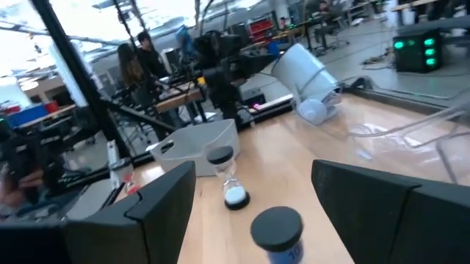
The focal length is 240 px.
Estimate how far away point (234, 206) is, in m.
0.40
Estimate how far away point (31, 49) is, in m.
3.20
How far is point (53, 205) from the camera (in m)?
0.74
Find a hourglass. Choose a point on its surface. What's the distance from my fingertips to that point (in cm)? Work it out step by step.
Where the fingertips would meet: at (257, 172), depth ≈ 10.9 cm
Hourglass: at (275, 231), depth ≈ 19.8 cm
Forward = object depth - fingertip depth = 19.8 - 10.9 = 8.9 cm
Right of the fingertips ≈ 2.4 cm
Down from the fingertips ≈ 6.5 cm
Straight-line distance = √(forward² + right² + down²) = √(8.9² + 2.4² + 6.5²) = 11.3 cm
